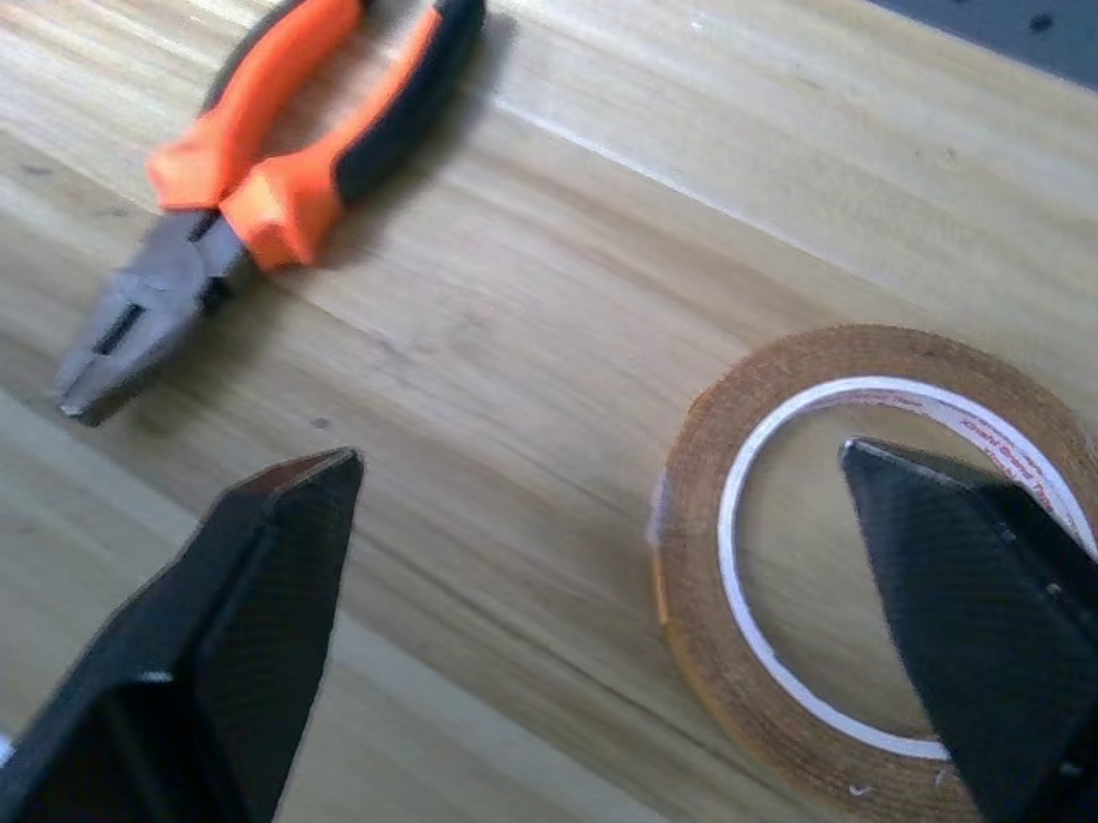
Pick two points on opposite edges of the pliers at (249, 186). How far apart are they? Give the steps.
Physical span ≈ 4.4 cm
Opposite edges: (185, 132), (318, 244)
Span in pixels = √((318 - 185)² + (244 - 132)²) = 174 px
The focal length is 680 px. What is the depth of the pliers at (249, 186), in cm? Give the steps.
Depth = focal length × physical span / span in pixels = 680 × 4.4 / 174 = 17.2 cm
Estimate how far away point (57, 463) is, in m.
0.155
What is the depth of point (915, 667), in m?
0.083
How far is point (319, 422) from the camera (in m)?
0.158
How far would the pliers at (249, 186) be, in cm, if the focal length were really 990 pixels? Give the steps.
Depth = focal length × physical span / span in pixels = 990 × 4.4 / 174 = 25.0 cm
